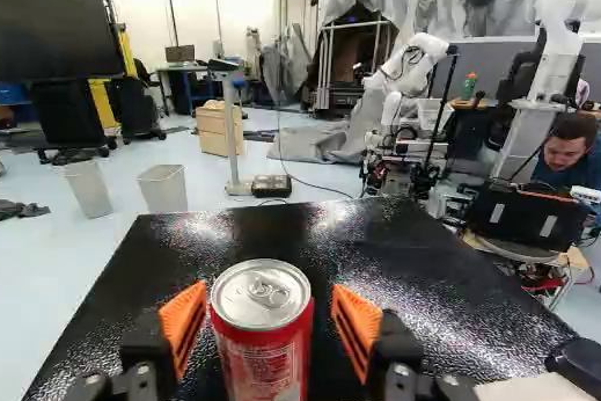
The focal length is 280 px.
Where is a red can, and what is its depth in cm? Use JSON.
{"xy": [264, 357], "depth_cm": 14.3}
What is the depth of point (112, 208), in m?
2.37
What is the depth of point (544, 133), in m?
1.08
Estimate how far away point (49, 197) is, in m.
2.61
